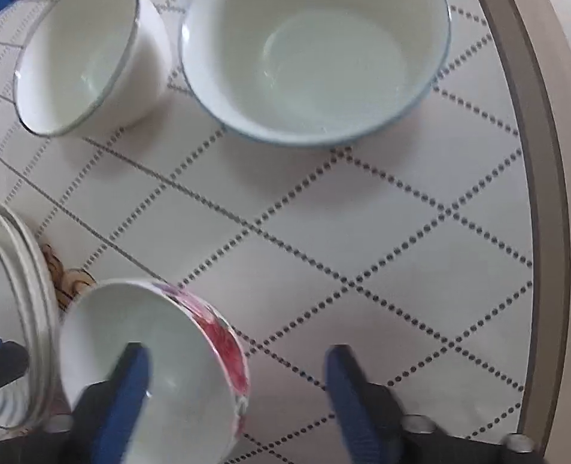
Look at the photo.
Comparing how far the spot at pixel [436, 304] and the spot at pixel [135, 237] are from the camera, the nearer is the spot at pixel [436, 304].
Comparing how far the spot at pixel [366, 317] and the spot at pixel [343, 368] are from the camera, the nearer is the spot at pixel [343, 368].
The z-distance from the camera to the spot at pixel [479, 382] is 16.5 centimetres.
Along the camera's viewing axis, the spot at pixel [380, 139] is 18.3 centimetres out.
The spot at pixel [337, 337] sits 18.8 centimetres from the camera.
The direct distance between the spot at pixel [380, 139] and the spot at pixel [366, 317] works out to 9.1 centimetres.
